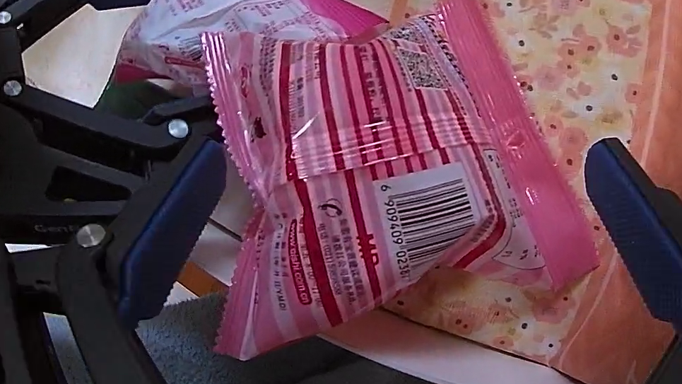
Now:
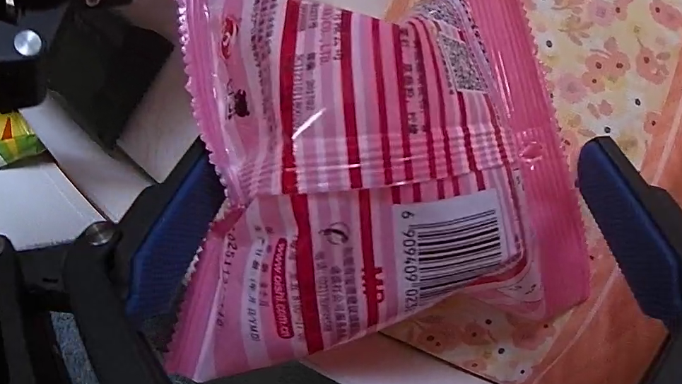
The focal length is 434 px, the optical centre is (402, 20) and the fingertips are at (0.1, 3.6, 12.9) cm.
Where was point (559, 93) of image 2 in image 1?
[538, 84]
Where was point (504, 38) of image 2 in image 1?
[477, 47]
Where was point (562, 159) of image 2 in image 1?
[541, 139]
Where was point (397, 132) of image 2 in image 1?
[367, 124]
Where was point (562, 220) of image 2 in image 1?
[555, 196]
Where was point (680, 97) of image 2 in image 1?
[658, 63]
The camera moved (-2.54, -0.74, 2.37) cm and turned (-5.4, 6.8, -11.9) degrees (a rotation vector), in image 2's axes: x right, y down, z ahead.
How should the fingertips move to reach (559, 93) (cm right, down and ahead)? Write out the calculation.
Match in image 1: (538, 84)
Lens distortion: small
With the camera's turn undone = (538, 84) rotated by (5.4, -6.8, 11.9) degrees = (471, 62)
Parallax in x = 471 - 559 = -88 px
Pixels from centre = 471 - 402 = 69 px
Depth = (focal length · move right - pixels from centre · move ahead) / parallax = (434 · (-2.54) - 69 · 2.37) / (-88) = (-1102.36 - 163.53) / (-88) = -1265.89 / (-88) = 14.4 cm
Right of the camera ≈ 5.5 cm
Down from the camera ≈ 2.5 cm
From the fingertips = (right, down, depth) - fingertips = (5.5, 2.5, 14.4) - (0.1, 3.6, 12.9) = (5.4, -1.1, 1.5) cm
Between the fingers? no
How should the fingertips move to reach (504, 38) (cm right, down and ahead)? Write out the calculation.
Match in image 1: (477, 47)
Lens distortion: small
With the camera's turn undone = (477, 47) rotated by (5.4, -6.8, 11.9) degrees = (422, 16)
Parallax in x = 422 - 504 = -82 px
Pixels from centre = 422 - 402 = 20 px
Depth = (focal length · move right - pixels from centre · move ahead) / parallax = (434 · (-2.54) - 20 · 2.37) / (-82) = (-1102.36 - 47.4) / (-82) = -1149.76 / (-82) = 14.0 cm
Right of the camera = (x - centre x) · depth / focal length = (504 - 402) · 14.0 / 434 = 3.3 cm
Down from the camera = (y - centre y) · depth / focal length = (38 - 20) · 14.0 / 434 = 0.6 cm
From the fingertips = (right, down, depth) - fingertips = (3.3, 0.6, 14.0) - (0.1, 3.6, 12.9) = (3.2, -3.0, 1.1) cm
Between the fingers? no
